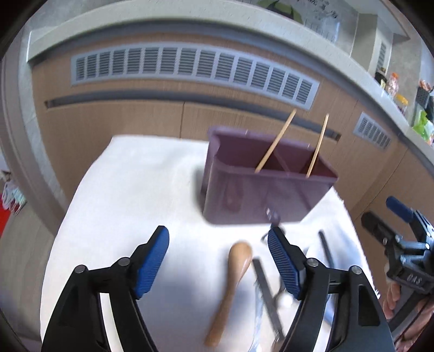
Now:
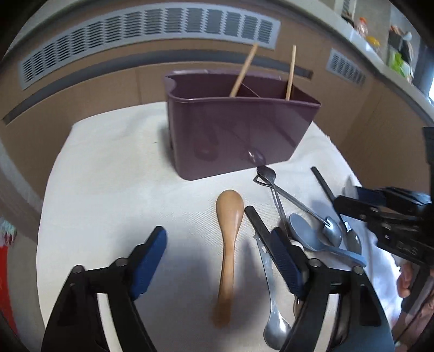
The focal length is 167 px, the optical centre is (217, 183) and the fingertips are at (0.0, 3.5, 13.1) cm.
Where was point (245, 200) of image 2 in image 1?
[254, 251]
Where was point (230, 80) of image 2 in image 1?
[265, 146]
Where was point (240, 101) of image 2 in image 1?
[268, 176]
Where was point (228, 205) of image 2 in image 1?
[239, 254]
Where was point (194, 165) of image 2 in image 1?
[220, 212]
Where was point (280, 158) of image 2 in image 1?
[294, 219]
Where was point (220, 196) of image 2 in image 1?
[234, 245]
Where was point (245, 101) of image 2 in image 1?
[273, 177]
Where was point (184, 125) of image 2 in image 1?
[219, 182]
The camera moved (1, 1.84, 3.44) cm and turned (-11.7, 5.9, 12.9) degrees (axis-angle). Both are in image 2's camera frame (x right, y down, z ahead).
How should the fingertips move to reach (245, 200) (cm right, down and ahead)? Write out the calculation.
Match in image 1: (254, 251)
Lens distortion: small
Corrected for the turn = (254, 251) rotated by (11.7, -5.9, -12.9) degrees = (244, 206)
Parallax in y = 206 - 200 = 6 px, too small to triangulate
Depth by eye ≈ 18.8 cm
Right of the camera = (x - centre x) × depth / focal length = (245 - 217) × 18.8 / 167 = 3.2 cm
Down from the camera = (y - centre y) × depth / focal length = (200 - 183) × 18.8 / 167 = 1.9 cm
Offset = (right, down, depth) - fingertips = (3.2, 1.9, 18.8) - (0.0, 3.5, 13.1) = (3.2, -1.6, 5.7) cm
Would closing now pinch that exact spot? no
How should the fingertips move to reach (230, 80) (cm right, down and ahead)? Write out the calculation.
Match in image 1: (265, 146)
Lens distortion: too large to triangulate
Depth by eye ≈ 17.9 cm
Right of the camera ≈ 1.7 cm
Down from the camera ≈ -12.7 cm
Offset = (right, down, depth) - fingertips = (1.7, -12.7, 17.9) - (0.0, 3.5, 13.1) = (1.7, -16.2, 4.8) cm
Would closing now pinch that exact spot? no
